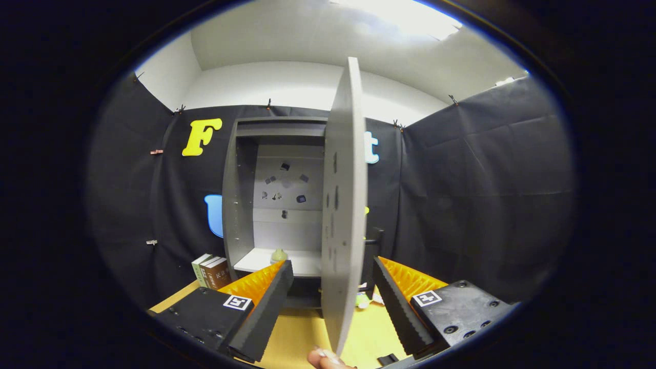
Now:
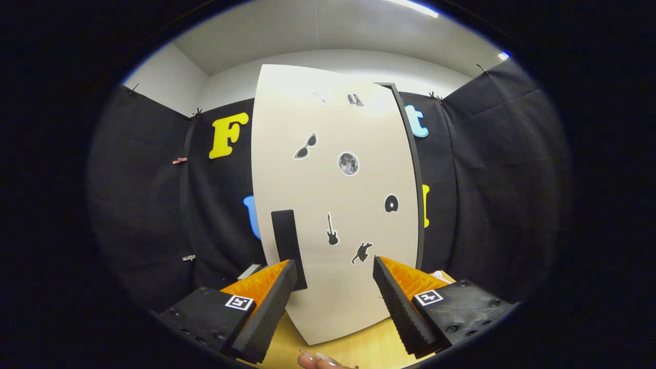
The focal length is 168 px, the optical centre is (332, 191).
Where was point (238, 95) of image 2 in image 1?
[219, 99]
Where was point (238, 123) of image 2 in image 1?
[212, 127]
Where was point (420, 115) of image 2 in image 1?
[375, 142]
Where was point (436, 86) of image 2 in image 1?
[408, 113]
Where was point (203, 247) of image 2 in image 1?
[164, 234]
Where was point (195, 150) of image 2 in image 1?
[171, 145]
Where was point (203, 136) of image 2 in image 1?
[181, 133]
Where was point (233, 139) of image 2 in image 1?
[205, 142]
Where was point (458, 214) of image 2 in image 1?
[396, 235]
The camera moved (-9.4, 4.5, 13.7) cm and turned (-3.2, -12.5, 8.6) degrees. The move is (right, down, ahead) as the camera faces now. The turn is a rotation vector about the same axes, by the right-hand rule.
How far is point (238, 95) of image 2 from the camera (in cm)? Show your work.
In image 1: (219, 99)
Lens distortion: too large to triangulate
Depth ≈ 87.1 cm
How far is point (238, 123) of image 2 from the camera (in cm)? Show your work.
In image 1: (212, 127)
Lens distortion: too large to triangulate
Depth ≈ 82.5 cm
